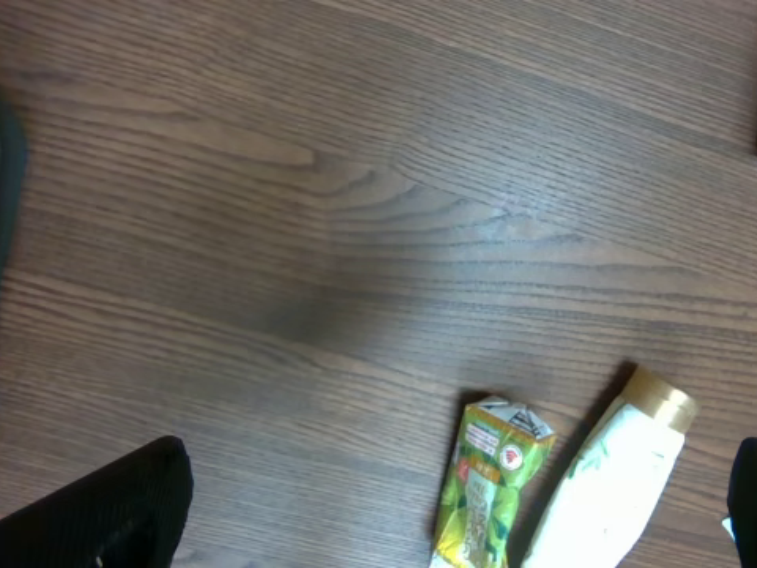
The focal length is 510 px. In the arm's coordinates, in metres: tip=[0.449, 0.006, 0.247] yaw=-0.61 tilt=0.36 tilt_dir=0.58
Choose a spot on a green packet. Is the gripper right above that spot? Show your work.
Green packet: at (503, 439)
Spot straight below the gripper: (398, 291)
Offset right in the image: about 0.062 m
Offset up in the image: about -0.086 m
Image right, in the arm's axes = (cos(yaw), sin(yaw)) = (cos(-0.61), sin(-0.61)) = (0.820, -0.573)
Image up, in the arm's axes = (-sin(yaw), cos(yaw)) = (0.573, 0.820)
Move = offset right * image right + offset up * image up = 0.062 * (0.820, -0.573) + (-0.086) * (0.573, 0.820) = (0.002, -0.106) m
Goal = tip + move = (0.449, 0.006) + (0.002, -0.106) = (0.451, -0.100) m
Distance to move = sqrt(0.002^2 + (-0.106)^2) = 0.106 m
Lined up (within 0.02 m)? 0.106 >= 0.02, so no
